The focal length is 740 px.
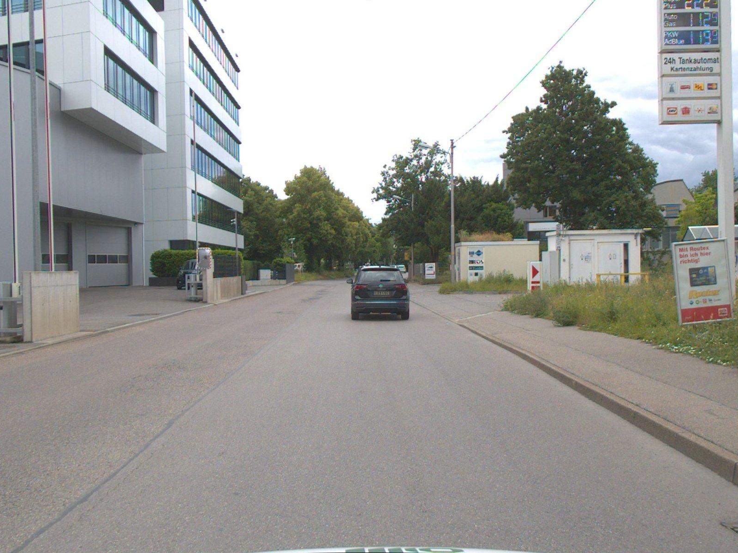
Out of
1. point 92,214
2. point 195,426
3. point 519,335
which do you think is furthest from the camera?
point 92,214

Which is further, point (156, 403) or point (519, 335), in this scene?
point (519, 335)

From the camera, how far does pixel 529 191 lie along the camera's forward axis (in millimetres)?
50762

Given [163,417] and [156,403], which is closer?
[163,417]

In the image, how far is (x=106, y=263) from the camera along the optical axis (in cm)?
4471

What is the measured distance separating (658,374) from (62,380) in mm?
8176

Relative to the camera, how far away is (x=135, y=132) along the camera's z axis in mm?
40243

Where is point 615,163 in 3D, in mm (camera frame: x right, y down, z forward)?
(16125, -7028, 48809)

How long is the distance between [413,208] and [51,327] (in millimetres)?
58408

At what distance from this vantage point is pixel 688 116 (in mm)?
15388

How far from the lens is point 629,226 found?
160ft

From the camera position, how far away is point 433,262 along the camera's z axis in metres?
74.1

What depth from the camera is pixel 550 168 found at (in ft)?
165

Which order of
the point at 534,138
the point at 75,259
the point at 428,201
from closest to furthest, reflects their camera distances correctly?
the point at 75,259
the point at 534,138
the point at 428,201

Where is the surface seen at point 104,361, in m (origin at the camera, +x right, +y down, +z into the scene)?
(-4.54, 1.40, 12.75)

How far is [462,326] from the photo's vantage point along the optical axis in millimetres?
19186

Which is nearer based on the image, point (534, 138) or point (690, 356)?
point (690, 356)

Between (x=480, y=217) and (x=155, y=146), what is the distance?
27910mm

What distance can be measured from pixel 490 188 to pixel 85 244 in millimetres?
34610

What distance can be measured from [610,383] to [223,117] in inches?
2472

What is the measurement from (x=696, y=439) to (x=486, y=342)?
29.2ft

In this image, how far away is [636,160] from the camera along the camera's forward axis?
51.8 metres

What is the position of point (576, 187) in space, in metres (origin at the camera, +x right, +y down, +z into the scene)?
(13.83, -5.64, 49.71)
